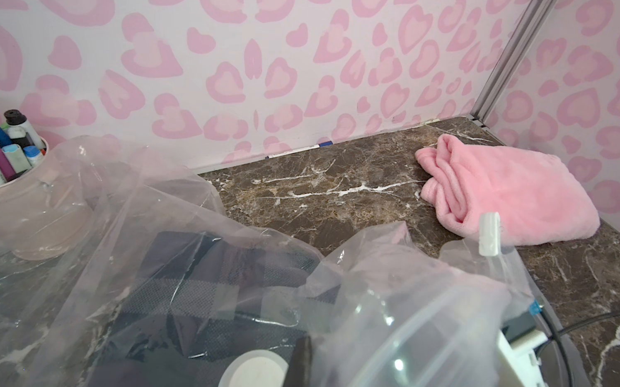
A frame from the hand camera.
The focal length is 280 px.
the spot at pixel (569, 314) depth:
0.372 metres
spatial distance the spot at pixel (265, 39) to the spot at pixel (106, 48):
0.205 metres
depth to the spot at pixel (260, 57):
0.437 metres
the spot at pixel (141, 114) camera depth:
0.418 metres
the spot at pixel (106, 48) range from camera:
0.352 metres
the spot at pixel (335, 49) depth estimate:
0.479 metres
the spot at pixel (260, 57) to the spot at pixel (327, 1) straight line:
0.128 metres
